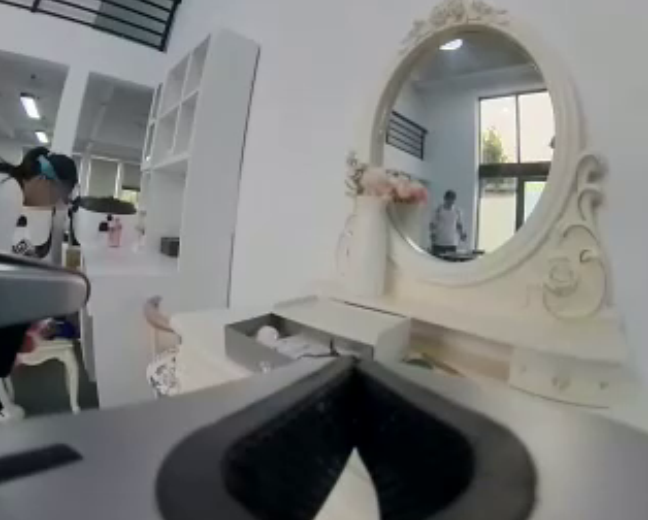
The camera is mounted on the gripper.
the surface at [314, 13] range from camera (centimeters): 100.6
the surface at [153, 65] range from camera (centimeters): 279.9
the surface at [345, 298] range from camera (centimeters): 72.2
